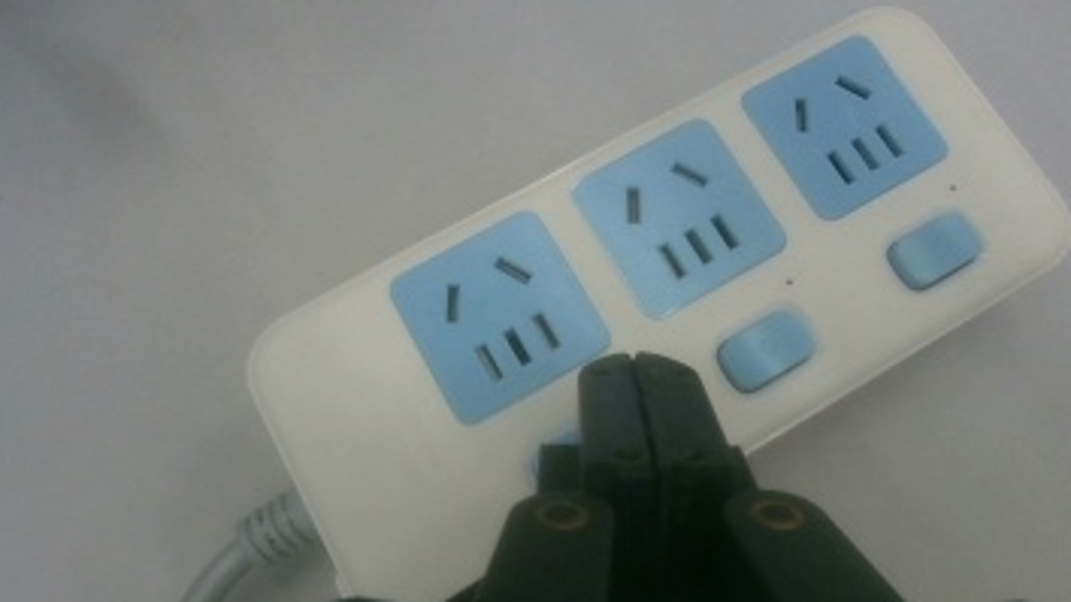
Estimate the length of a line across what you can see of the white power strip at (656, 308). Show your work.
Actual span ≈ 16.2 cm
Opposite edges: (305, 494), (1004, 126)
Span in the image = sqrt((1004 - 305)^2 + (494 - 126)^2) = 790 px
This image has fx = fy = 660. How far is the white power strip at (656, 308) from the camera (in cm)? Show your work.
Distance = focal length * actual span / span in the image = 660 * 16.2 / 790 = 13.5 cm
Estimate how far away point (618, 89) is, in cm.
17.3
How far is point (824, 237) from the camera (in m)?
0.134
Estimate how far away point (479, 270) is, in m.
0.132
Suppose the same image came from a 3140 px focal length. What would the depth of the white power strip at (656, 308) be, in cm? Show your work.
Distance = focal length * actual span / span in the image = 3140 * 16.2 / 790 = 64.4 cm
